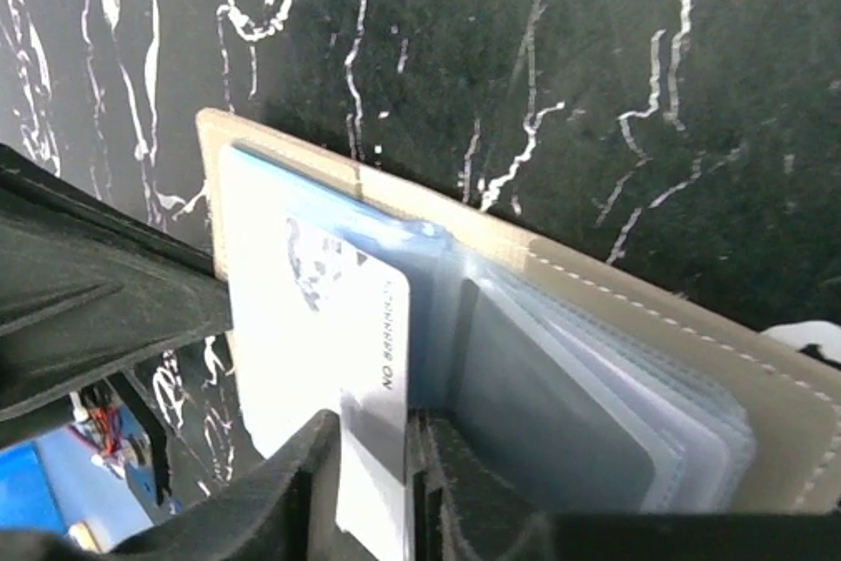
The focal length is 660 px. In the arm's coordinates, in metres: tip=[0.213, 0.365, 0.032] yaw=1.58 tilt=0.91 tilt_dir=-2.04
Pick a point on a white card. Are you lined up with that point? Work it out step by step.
White card: pixel (320, 310)
Going straight down, the gripper lands at: (373, 419)
Offset right in the picture ≈ -0.015 m
Offset up in the picture ≈ 0.023 m
Picture right, in the arm's axes = (cos(yaw), sin(yaw)) = (cos(1.58), sin(1.58)) = (-0.009, 1.000)
Picture up, in the arm's axes = (-sin(yaw), cos(yaw)) = (-1.000, -0.009)
Move = offset right × picture right + offset up × picture up = -0.015 × (-0.009, 1.000) + 0.023 × (-1.000, -0.009) = (-0.023, -0.015) m
Target = tip + move = (0.213, 0.365) + (-0.023, -0.015) = (0.190, 0.350) m
Distance to move = √((-0.023)² + (-0.015)²) = 0.027 m
Lined up (within 0.02 m)? 0.027 ≥ 0.02, so no
